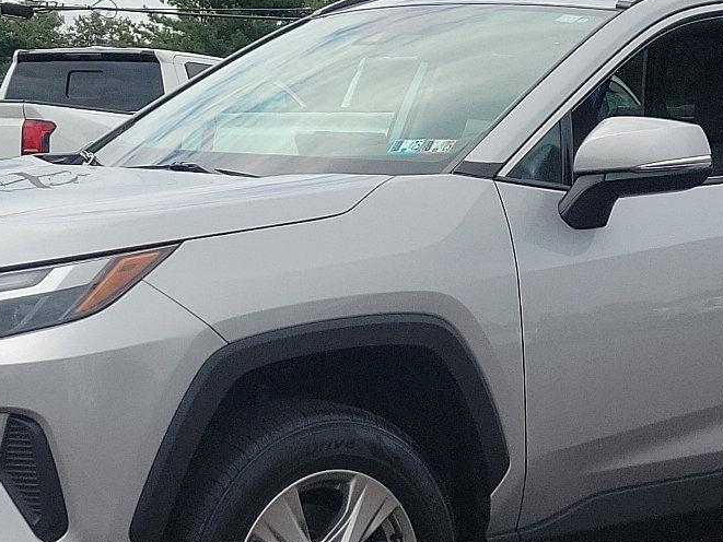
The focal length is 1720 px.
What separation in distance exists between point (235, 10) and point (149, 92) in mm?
51125

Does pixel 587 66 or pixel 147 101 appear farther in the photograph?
pixel 147 101

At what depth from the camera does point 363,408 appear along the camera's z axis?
3985 millimetres

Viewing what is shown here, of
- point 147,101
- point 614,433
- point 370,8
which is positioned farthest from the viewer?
point 147,101

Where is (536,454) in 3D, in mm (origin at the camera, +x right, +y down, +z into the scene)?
(409, 428, 4010)

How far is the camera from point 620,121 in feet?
13.1

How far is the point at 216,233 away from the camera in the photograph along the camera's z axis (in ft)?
11.9

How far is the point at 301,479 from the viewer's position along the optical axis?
3667mm

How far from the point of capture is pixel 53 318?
3.39 m

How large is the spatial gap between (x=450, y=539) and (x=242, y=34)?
60.0m

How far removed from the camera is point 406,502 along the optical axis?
382 centimetres

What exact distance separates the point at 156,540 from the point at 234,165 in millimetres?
1194

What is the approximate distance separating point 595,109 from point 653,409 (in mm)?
771

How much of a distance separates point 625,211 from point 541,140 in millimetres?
269

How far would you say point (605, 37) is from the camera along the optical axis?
14.4ft

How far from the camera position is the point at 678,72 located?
15.3 ft

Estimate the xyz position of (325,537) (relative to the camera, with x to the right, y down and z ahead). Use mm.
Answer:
(-78, 581, 3761)

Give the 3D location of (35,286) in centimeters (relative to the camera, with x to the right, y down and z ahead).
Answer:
(-64, 3, 341)

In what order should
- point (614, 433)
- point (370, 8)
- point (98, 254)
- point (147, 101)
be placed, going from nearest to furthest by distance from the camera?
point (98, 254) → point (614, 433) → point (370, 8) → point (147, 101)

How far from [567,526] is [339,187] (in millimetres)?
995

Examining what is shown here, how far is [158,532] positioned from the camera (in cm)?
347

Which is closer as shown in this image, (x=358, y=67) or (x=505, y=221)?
(x=505, y=221)

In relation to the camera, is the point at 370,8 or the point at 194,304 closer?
the point at 194,304
